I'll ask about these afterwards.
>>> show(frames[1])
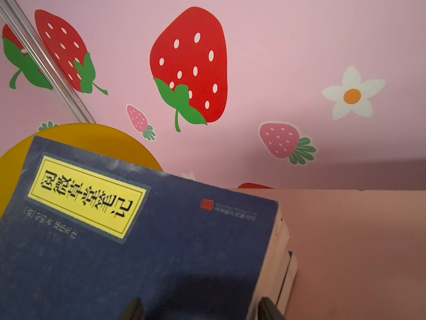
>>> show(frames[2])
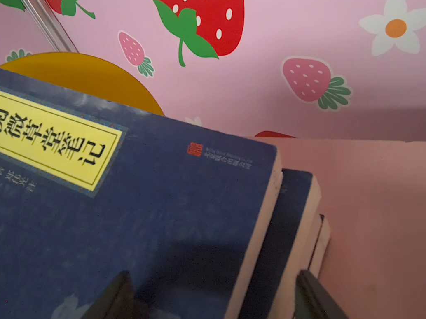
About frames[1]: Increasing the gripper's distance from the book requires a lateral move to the right.
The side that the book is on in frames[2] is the left.
